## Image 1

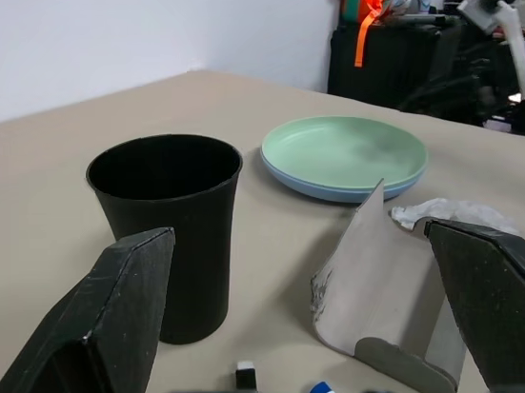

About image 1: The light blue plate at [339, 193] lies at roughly 37.5 centimeters from the camera.
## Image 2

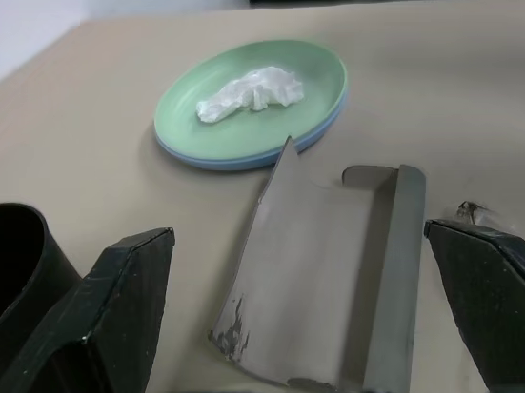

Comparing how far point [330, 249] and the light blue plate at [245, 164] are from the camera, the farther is the light blue plate at [245, 164].
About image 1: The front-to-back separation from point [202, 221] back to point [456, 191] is 21.7 centimeters.
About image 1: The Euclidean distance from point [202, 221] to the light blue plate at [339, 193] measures 21.2 centimeters.
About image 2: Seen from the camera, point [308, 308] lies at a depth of 22.5 centimeters.
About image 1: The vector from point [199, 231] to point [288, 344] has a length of 10.8 centimeters.
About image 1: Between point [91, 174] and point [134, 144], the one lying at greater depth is point [134, 144].
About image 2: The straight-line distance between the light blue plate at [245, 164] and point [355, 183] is 8.8 centimeters.
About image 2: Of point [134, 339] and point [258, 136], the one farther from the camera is point [258, 136].
